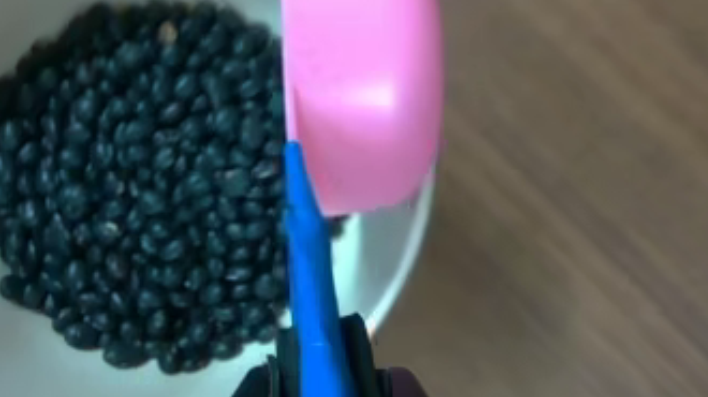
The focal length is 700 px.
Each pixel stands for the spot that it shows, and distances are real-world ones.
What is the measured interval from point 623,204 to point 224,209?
172 millimetres

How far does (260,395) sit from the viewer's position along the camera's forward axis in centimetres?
8.3

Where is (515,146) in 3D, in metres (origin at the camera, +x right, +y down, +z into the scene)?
(0.070, -0.023, 0.304)

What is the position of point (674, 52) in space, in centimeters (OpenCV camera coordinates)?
(14.3, -6.5, 30.9)

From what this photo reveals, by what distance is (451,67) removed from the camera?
0.31 metres

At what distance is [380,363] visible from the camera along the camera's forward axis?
29.4 centimetres

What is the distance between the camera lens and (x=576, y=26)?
30.9cm

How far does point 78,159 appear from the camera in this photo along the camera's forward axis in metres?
0.24

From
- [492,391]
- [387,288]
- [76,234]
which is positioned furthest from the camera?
[492,391]

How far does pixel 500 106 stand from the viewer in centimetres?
30.5

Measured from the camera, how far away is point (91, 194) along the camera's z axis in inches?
9.42

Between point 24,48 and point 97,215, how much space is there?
6.5 centimetres

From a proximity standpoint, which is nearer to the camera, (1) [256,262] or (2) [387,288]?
(2) [387,288]

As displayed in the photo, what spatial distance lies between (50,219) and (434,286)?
15.4 cm

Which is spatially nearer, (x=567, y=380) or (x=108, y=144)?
(x=108, y=144)

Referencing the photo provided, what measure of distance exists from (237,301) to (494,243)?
11.7cm

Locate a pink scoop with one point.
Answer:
(359, 33)

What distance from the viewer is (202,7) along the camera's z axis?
250 mm
